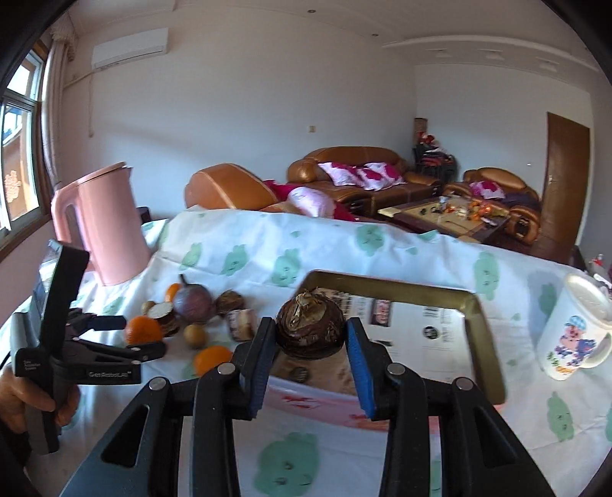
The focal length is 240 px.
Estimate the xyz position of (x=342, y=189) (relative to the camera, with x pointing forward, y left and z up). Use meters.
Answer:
(2.144, -0.322, 0.702)

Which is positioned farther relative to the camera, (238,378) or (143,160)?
(143,160)

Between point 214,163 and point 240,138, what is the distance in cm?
39.1

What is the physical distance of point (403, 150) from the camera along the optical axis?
371.1 cm

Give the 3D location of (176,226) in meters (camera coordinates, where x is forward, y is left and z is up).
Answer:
(0.424, 0.272, 0.076)

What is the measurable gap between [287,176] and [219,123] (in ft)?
3.425

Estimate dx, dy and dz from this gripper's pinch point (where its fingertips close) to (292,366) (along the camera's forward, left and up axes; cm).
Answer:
(7.8, 1.7, -6.1)

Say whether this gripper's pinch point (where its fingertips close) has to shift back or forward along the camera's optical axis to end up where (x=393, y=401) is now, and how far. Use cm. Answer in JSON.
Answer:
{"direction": "back", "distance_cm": 6.6}

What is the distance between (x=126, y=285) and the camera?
13.09 inches

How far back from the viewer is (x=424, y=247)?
297 millimetres

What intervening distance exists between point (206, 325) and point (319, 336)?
20.4 centimetres

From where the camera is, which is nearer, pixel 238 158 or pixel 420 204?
pixel 420 204

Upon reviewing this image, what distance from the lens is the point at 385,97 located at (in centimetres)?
304.1

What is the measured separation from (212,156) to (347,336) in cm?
252.9

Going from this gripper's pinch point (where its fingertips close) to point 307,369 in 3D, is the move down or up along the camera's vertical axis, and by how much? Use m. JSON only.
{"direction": "down", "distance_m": 0.063}

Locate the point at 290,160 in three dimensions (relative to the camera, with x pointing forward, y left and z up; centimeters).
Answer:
(265.2, 22.8, 124.2)

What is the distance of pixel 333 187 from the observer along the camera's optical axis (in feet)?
7.214

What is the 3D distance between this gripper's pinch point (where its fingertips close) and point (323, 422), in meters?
0.096

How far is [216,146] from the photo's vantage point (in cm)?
209.4

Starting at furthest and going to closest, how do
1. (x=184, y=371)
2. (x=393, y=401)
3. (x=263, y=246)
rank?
(x=263, y=246) > (x=184, y=371) > (x=393, y=401)

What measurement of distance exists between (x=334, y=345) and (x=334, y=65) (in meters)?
3.580

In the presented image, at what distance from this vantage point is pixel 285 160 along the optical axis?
8.594 feet

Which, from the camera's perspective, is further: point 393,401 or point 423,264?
point 423,264

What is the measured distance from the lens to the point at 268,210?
3.924ft

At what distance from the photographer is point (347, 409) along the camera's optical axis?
13.7 centimetres

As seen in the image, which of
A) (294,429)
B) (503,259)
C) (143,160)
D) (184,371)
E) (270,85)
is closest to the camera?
(294,429)

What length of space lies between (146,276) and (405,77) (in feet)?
16.093
